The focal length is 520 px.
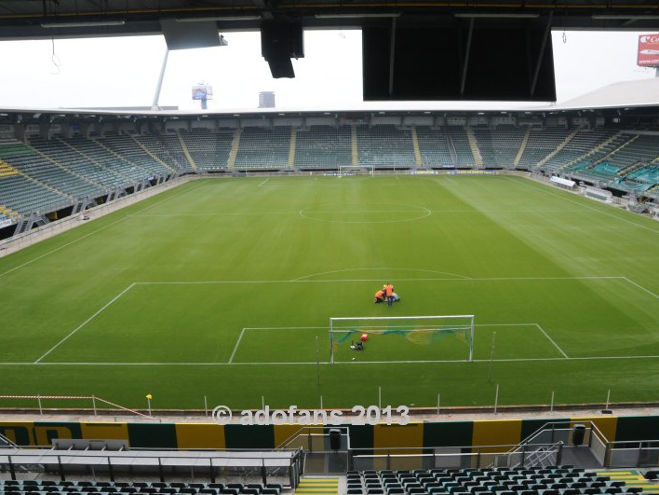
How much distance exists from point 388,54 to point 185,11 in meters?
3.15

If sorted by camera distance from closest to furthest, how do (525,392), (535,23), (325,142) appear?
(535,23) < (525,392) < (325,142)

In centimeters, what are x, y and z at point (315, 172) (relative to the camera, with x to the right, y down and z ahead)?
(-190, -988, 6866)

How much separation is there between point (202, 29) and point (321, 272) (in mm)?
18189

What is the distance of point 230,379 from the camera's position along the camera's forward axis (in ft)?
52.3

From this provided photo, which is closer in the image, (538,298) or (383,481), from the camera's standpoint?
(383,481)

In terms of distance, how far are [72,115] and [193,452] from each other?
1859 inches

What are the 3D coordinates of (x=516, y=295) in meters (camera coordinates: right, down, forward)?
(8.05, 2.05, 22.18)

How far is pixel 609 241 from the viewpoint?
3081cm

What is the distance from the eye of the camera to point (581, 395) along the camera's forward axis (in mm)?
14681

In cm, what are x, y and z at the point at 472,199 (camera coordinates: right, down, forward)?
(1288, -436, 4642)

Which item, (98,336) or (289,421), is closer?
(289,421)

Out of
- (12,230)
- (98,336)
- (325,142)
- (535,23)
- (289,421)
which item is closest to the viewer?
(535,23)

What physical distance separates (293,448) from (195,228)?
26.3 metres

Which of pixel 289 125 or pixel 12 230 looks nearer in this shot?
pixel 12 230

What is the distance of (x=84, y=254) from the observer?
30047 millimetres

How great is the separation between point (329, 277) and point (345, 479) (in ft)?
48.1

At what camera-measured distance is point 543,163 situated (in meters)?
64.8

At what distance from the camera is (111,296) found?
75.3 feet

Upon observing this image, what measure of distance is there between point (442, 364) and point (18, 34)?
14098mm

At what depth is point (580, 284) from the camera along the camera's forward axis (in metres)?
23.3

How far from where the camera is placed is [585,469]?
10905mm

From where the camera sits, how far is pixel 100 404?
48.6 ft
